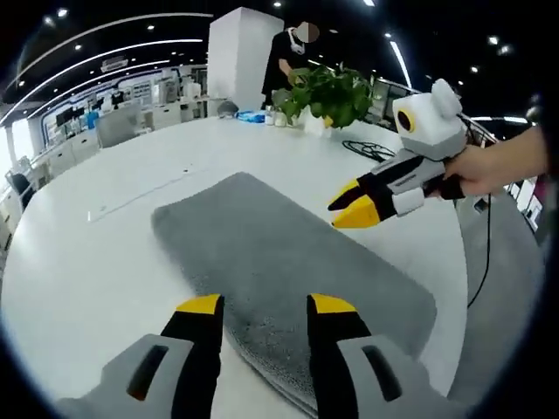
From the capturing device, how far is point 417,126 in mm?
123

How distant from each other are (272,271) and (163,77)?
23.266 ft

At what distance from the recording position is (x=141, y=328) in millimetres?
119

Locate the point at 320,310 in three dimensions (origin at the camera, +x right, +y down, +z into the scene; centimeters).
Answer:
(2.5, 5.3, 8.8)

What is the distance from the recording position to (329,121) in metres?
0.583

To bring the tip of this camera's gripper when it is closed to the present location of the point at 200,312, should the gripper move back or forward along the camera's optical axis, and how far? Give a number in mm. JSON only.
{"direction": "back", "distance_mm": 45}

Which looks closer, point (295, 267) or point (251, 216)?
point (295, 267)

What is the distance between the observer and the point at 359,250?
222mm

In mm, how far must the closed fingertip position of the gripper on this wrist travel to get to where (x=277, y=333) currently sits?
59

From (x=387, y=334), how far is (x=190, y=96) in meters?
3.287

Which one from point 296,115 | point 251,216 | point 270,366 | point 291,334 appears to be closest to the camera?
point 270,366

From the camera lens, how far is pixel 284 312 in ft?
0.510

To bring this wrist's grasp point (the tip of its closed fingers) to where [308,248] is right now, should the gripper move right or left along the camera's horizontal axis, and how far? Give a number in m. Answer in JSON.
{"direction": "right", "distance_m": 0.046}

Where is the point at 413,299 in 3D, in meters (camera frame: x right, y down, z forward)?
(0.173, 0.108, 0.160)

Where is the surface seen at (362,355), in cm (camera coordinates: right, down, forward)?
(3.3, 5.3, 4.7)

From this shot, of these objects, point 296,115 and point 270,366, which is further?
point 296,115

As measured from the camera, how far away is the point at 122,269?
166 millimetres

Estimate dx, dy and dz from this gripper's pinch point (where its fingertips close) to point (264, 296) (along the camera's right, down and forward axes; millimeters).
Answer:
(-7, 32, 44)

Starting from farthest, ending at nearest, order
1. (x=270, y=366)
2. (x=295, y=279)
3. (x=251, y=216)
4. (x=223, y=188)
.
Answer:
(x=223, y=188), (x=251, y=216), (x=295, y=279), (x=270, y=366)

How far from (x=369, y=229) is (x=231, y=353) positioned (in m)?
0.249

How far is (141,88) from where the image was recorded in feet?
12.555

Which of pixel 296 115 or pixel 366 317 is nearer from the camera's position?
pixel 366 317

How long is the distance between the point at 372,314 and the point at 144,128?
8.478 ft

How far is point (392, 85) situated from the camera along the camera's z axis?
4.108 meters

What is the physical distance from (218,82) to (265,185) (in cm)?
352.6

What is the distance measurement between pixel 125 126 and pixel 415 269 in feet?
8.287

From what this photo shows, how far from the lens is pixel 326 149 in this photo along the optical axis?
53.8 centimetres
